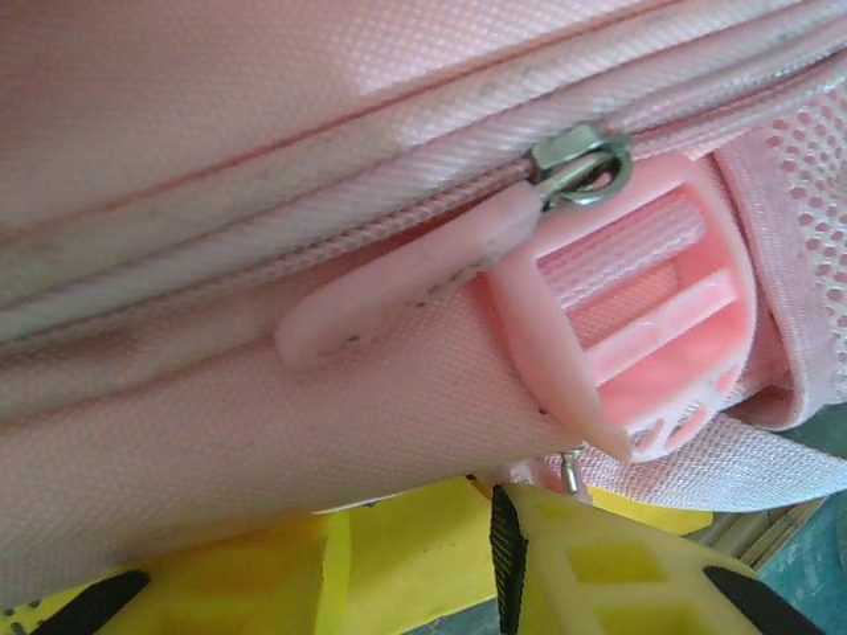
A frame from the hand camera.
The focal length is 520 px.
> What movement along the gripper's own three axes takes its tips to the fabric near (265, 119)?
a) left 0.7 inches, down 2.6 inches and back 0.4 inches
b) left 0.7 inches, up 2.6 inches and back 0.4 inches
b)
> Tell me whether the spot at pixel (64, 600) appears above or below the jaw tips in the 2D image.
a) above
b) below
b)
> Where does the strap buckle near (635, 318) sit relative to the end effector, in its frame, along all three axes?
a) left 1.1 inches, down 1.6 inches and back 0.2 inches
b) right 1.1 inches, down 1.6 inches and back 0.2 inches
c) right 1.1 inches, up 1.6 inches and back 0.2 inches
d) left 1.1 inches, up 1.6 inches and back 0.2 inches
c)
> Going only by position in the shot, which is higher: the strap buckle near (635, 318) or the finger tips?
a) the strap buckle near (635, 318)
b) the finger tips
a)
